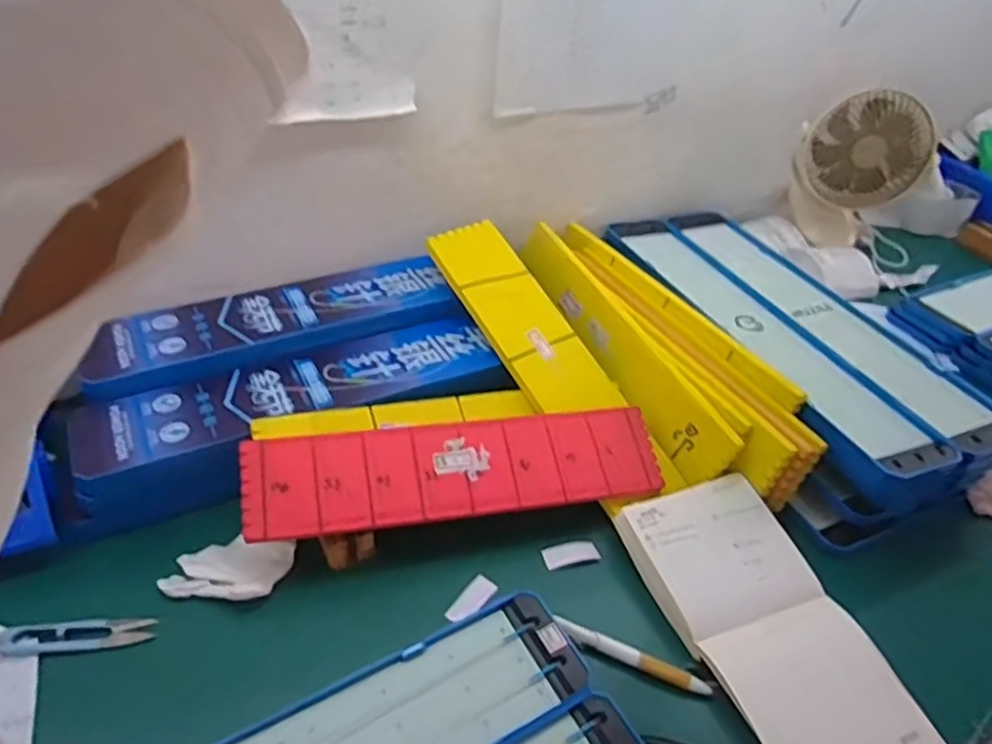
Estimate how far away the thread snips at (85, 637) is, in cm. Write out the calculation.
Edge pixels: (0, 644), (155, 631)
True size ≈ 11.4 cm
Size in pixels = √((155 - 0)² + (644 - 631)²) = 156 px
Focal length ≈ 710 px
Distance from the camera = focal length × true size / size in pixels = 710 × 11.4 / 156 = 51.9 cm
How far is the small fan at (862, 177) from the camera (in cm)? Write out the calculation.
Edge pixels: (794, 224), (922, 102)
True size ≈ 23.7 cm
Size in pixels = √((922 - 794)² + (224 - 102)²) = 177 px
Distance from the camera = focal length × true size / size in pixels = 710 × 23.7 / 177 = 95.1 cm
